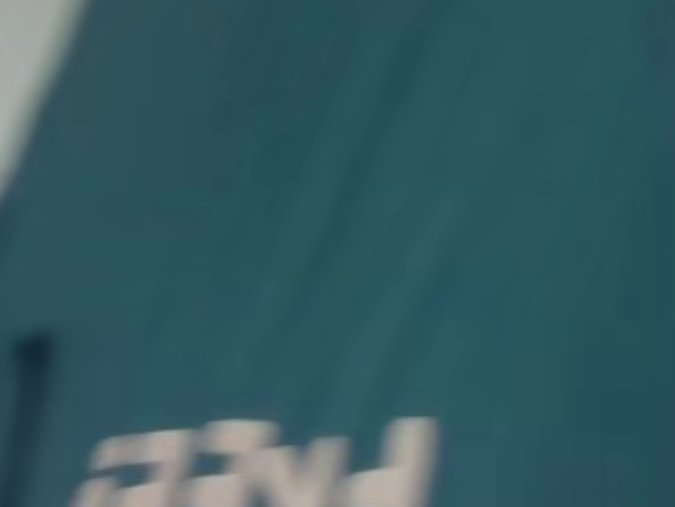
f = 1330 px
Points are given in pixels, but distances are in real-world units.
straight-line distance pixel (486, 164) to pixel (387, 89):
77mm
straight-line distance pixel (62, 166) to pixel (305, 342):
247mm
straight-line distance pixel (594, 82) to pixel (190, 217):
202mm
depth at pixel (179, 437):
499mm
